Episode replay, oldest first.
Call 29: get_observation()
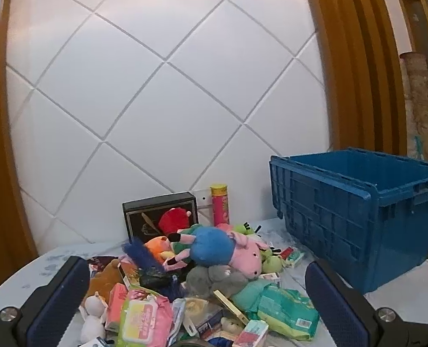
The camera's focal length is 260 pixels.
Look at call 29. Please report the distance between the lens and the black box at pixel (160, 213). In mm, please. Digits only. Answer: 936
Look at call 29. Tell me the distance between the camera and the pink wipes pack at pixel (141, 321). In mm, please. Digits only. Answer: 445
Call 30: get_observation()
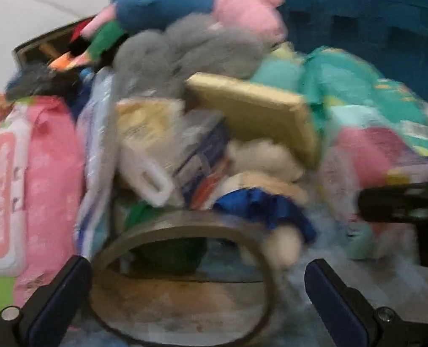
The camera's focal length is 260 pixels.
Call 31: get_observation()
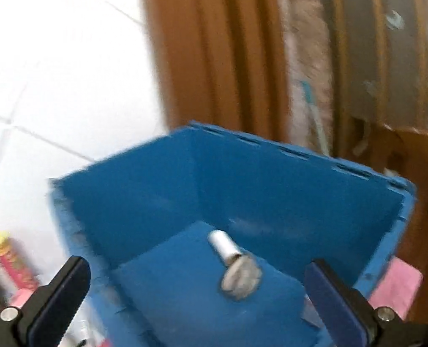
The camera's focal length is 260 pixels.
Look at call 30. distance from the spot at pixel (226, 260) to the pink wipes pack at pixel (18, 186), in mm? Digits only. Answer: 136
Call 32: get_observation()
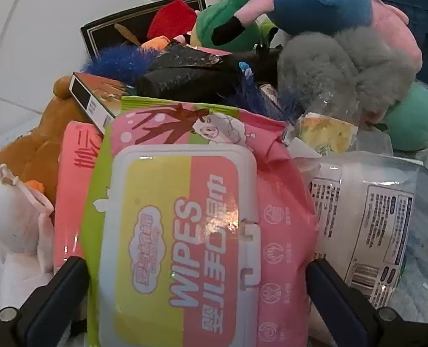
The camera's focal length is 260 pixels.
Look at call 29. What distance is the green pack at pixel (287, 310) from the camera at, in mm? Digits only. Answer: 481
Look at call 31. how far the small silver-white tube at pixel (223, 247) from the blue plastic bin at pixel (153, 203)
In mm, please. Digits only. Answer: 215
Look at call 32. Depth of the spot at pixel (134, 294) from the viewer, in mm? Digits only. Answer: 86
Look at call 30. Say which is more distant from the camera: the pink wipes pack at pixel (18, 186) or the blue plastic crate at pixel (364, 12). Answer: blue plastic crate
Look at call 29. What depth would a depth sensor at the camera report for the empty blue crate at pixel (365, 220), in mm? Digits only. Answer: 482
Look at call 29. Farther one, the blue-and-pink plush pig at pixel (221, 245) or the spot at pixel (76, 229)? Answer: spot at pixel (76, 229)
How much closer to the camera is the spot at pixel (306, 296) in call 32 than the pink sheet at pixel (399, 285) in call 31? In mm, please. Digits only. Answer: 610
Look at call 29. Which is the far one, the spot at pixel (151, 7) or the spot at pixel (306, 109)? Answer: spot at pixel (306, 109)
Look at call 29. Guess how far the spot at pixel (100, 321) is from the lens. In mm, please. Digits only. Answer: 482
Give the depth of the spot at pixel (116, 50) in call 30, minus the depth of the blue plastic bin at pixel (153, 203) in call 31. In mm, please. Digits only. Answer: -441
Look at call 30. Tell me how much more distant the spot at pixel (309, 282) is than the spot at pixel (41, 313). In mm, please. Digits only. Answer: 44
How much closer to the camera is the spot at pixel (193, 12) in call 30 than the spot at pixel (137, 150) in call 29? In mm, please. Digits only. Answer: 826
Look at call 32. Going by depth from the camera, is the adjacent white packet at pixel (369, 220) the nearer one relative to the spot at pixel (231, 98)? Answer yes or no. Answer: Yes.
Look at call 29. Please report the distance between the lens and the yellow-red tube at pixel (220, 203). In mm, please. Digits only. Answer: 1014
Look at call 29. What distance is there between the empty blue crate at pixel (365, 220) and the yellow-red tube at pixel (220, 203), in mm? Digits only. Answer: 611
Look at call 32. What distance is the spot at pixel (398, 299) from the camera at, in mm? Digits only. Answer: 130
